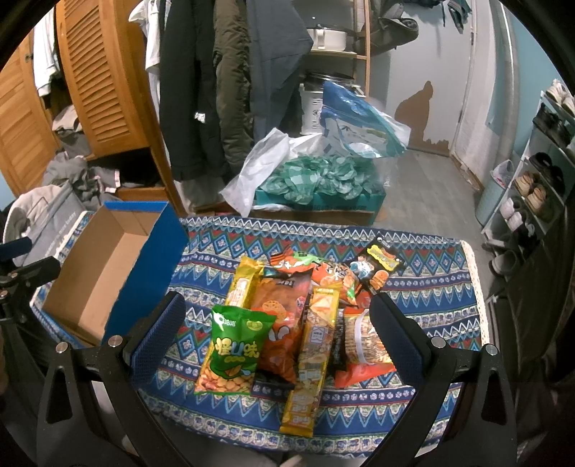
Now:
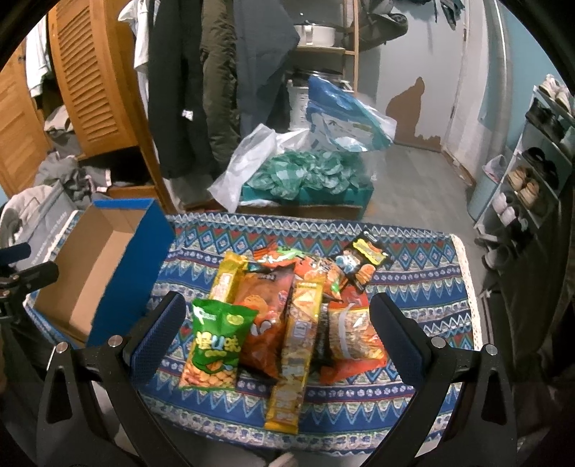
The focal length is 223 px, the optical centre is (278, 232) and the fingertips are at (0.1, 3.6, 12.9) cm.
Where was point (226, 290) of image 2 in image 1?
[243, 295]
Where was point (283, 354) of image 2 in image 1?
[300, 359]
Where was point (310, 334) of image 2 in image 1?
[327, 339]
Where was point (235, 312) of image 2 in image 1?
[255, 318]
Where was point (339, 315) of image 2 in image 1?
[355, 321]
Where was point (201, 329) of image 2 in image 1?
[221, 335]
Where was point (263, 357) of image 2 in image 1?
[281, 363]
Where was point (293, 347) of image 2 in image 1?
[310, 352]
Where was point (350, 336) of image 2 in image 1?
[366, 341]
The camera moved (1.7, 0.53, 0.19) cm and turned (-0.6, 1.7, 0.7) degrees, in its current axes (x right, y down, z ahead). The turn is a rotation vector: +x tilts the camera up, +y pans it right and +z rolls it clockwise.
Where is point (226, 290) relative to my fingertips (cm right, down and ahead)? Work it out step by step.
Same point in image 1: (243, 295)
Lens distortion: too large to triangulate
Depth ~ 31.6 cm
Right of the camera ~ -7.8 cm
Down from the camera ~ 8.6 cm
From the fingertips = (right, down, depth) - fingertips = (-7.8, 8.6, 31.6) - (0.1, 3.6, 12.9) = (-7.9, 5.0, 18.7) cm
Would closing now pinch that exact spot? no
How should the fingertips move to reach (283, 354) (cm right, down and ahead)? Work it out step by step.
Same point in image 1: (300, 359)
Lens distortion: too large to triangulate
Depth ~ 25.3 cm
Right of the camera ~ 0.6 cm
Down from the camera ~ 15.6 cm
From the fingertips = (right, down, depth) - fingertips = (0.6, 15.6, 25.3) - (0.1, 3.6, 12.9) = (0.5, 12.0, 12.4) cm
Would closing now pinch that exact spot? no
